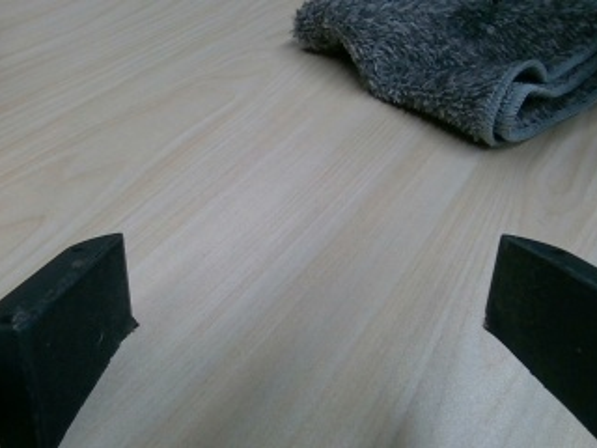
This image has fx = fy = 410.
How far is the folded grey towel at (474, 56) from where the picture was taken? The depth is 21.0 cm.
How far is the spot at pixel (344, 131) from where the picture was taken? The depth is 20.5 cm.
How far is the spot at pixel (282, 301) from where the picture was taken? The depth is 14.4 cm.
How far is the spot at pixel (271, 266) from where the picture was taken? The depth is 15.3 cm.
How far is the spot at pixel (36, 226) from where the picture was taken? The depth is 15.8 cm.
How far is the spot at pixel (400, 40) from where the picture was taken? The depth is 21.1 cm.
